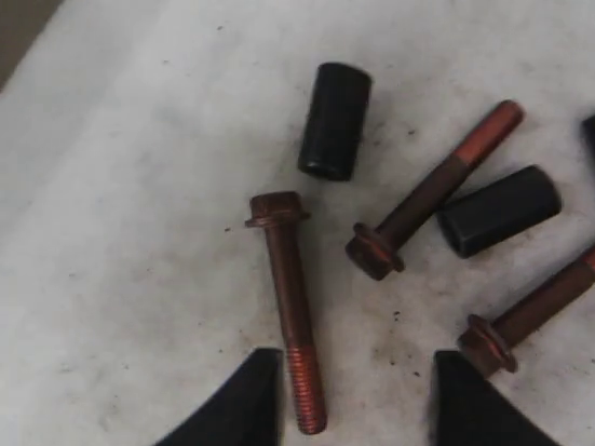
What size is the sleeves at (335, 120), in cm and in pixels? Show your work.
Actual size ≈ 3.5 cm
Endpoints: (322, 178), (348, 65)
Size in pixels = √((348 − 322)² + (178 − 65)²) = 116 px
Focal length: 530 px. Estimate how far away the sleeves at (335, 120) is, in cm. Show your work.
Distance from the camera = focal length × actual size / size in pixels = 530 × 3.5 / 116 = 16.0 cm
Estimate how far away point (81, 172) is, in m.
0.170
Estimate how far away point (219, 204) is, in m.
0.171
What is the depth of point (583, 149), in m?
0.177
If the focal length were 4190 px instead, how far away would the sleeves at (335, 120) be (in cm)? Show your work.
Distance from the camera = focal length × actual size / size in pixels = 4190 × 3.5 / 116 = 126.4 cm
